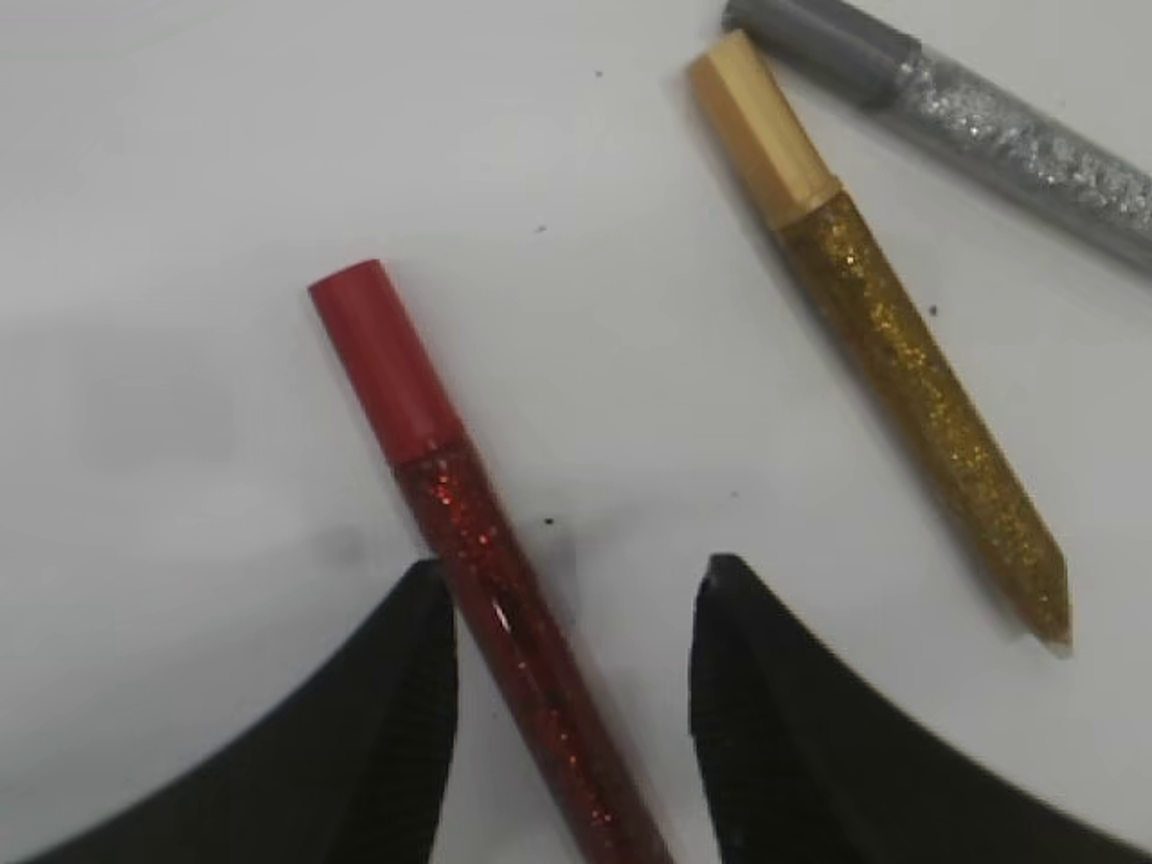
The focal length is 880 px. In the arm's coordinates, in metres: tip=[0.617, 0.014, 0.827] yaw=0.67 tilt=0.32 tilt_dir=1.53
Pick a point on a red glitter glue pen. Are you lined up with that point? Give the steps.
Red glitter glue pen: pixel (477, 560)
Spot straight below the gripper: (523, 504)
Error right in the picture: about -0.009 m
Error up in the picture: about -0.005 m
Picture right, in the arm's axes = (cos(yaw), sin(yaw)) = (cos(0.67), sin(0.67)) = (0.784, 0.621)
Picture up, in the arm's axes = (-sin(yaw), cos(yaw)) = (-0.621, 0.784)
Move = error right * picture right + error up * picture up = -0.009 * (0.784, 0.621) + (-0.005) * (-0.621, 0.784) = (-0.004, -0.010) m
New position = tip + move = (0.617, 0.014) + (-0.004, -0.010) = (0.613, 0.004) m
Distance to move = sqrt((-0.004)^2 + (-0.010)^2) = 0.011 m
Lined up (within 0.02 m)? 0.011 < 0.02, so yes
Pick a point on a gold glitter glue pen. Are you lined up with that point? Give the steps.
Gold glitter glue pen: pixel (882, 332)
Spot straight below the gripper: (523, 504)
Error right in the picture: about 0.063 m
Error up in the picture: about 0.029 m
Picture right, in the arm's axes = (cos(yaw), sin(yaw)) = (cos(0.67), sin(0.67)) = (0.784, 0.621)
Picture up, in the arm's axes = (-sin(yaw), cos(yaw)) = (-0.621, 0.784)
Move = error right * picture right + error up * picture up = 0.063 * (0.784, 0.621) + 0.029 * (-0.621, 0.784) = (0.031, 0.062) m
New position = tip + move = (0.617, 0.014) + (0.031, 0.062) = (0.648, 0.076) m
Distance to move = sqrt(0.031^2 + 0.062^2) = 0.069 m
Lined up (within 0.02 m)? 0.069 >= 0.02, so no
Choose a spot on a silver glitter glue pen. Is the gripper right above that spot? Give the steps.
Silver glitter glue pen: pixel (945, 117)
Spot straight below the gripper: (523, 504)
Error right in the picture: about 0.075 m
Error up in the picture: about 0.067 m
Picture right, in the arm's axes = (cos(yaw), sin(yaw)) = (cos(0.67), sin(0.67)) = (0.784, 0.621)
Picture up, in the arm's axes = (-sin(yaw), cos(yaw)) = (-0.621, 0.784)
Move = error right * picture right + error up * picture up = 0.075 * (0.784, 0.621) + 0.067 * (-0.621, 0.784) = (0.017, 0.099) m
New position = tip + move = (0.617, 0.014) + (0.017, 0.099) = (0.634, 0.113) m
Distance to move = sqrt(0.017^2 + 0.099^2) = 0.100 m
Lined up (within 0.02 m)? 0.100 >= 0.02, so no
